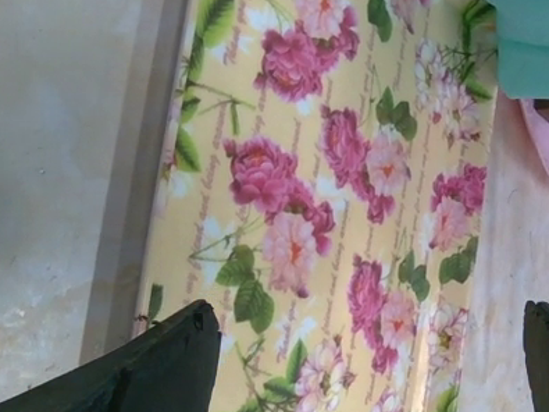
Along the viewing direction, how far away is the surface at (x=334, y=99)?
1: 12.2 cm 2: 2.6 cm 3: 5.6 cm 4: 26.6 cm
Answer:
4
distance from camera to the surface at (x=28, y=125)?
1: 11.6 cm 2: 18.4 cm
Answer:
2
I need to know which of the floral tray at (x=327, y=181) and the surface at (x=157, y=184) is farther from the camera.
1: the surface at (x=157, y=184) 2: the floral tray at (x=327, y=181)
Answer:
2
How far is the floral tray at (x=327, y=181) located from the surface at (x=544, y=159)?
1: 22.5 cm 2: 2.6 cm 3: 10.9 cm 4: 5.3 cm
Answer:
1
